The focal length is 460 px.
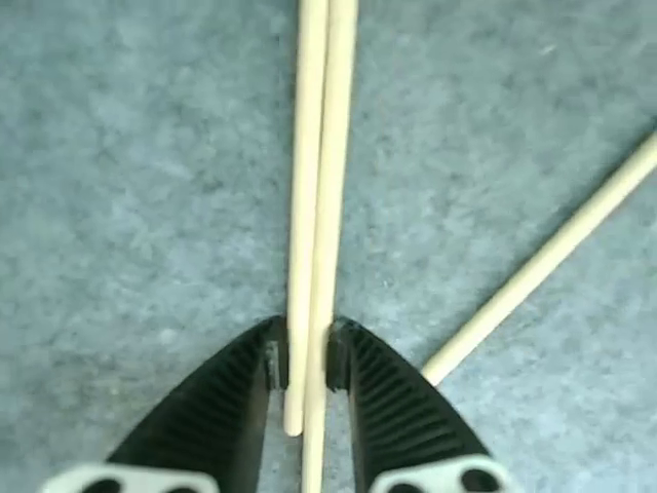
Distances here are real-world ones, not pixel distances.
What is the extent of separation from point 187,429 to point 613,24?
0.467ft

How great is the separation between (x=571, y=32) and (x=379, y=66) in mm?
52

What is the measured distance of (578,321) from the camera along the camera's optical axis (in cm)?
14.7

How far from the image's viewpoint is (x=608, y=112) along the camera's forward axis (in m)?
0.129

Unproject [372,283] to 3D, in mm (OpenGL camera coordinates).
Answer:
(9, -11, -141)

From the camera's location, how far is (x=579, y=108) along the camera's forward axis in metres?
0.129

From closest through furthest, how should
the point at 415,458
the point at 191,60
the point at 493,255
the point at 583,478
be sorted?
the point at 415,458
the point at 191,60
the point at 493,255
the point at 583,478

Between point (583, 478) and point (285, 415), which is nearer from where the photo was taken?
point (285, 415)

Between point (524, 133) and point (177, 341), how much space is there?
0.388 feet

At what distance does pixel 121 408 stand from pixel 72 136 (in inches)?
3.27

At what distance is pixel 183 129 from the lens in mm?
124

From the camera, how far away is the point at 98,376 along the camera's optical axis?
0.466 ft

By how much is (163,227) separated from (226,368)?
0.048 meters

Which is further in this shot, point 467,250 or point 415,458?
point 467,250

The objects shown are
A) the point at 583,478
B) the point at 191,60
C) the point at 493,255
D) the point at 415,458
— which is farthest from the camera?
the point at 583,478

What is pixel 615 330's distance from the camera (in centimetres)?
14.9

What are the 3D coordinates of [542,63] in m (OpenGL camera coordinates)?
(0.054, 0.049, -0.125)

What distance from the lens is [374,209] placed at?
0.134 metres

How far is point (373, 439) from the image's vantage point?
87 mm

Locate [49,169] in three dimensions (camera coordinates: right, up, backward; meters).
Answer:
(-0.078, 0.021, -0.124)

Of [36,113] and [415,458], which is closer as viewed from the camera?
[415,458]

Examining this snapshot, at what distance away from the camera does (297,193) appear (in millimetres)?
126

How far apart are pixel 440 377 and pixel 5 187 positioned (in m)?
0.136
